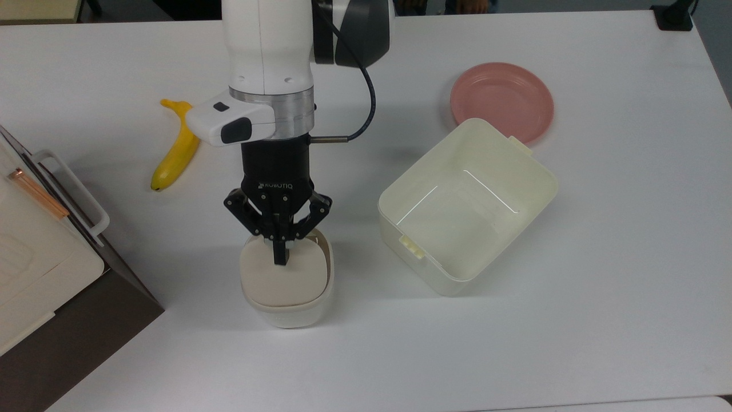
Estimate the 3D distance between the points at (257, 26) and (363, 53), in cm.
13.8
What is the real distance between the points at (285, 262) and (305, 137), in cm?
16.7
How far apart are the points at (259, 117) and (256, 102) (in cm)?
1.5
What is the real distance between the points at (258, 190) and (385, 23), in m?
0.23
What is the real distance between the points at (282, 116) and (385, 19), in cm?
16.0
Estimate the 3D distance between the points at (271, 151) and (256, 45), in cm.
10.9
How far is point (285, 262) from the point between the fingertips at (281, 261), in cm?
1.3
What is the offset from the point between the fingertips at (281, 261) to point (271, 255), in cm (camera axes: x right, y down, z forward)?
-1.1, -0.9, -1.1
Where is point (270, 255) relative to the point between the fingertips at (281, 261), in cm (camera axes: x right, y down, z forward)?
-1.2, -0.9, -1.1
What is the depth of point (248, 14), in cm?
46.4
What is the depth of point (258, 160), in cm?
54.2
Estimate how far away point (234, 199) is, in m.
0.60
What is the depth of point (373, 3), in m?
0.54
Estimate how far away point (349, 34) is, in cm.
54.9
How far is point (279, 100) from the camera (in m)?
0.50
